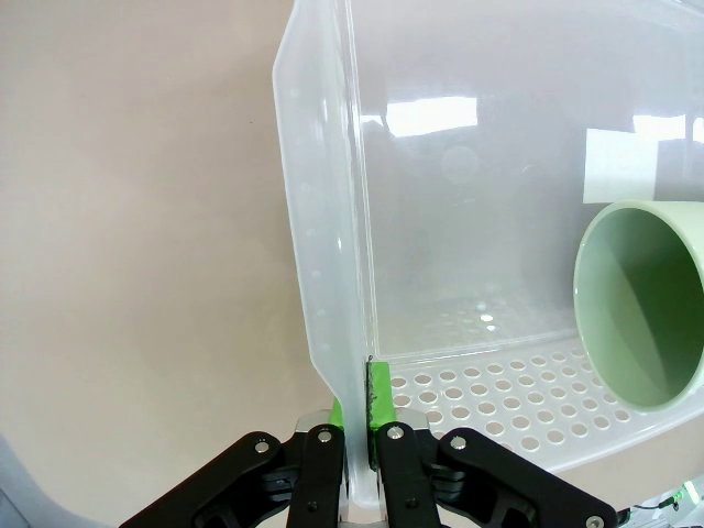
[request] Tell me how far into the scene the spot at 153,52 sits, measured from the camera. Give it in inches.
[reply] 6 inches
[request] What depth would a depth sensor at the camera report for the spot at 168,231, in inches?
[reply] 8 inches
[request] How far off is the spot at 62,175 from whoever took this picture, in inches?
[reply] 7 inches
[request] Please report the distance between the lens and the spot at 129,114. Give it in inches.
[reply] 7 inches
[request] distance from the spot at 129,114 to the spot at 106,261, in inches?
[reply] 3 inches
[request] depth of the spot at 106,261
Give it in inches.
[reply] 8 inches
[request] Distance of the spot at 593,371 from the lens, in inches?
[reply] 8 inches
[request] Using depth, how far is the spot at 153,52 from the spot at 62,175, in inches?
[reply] 4 inches
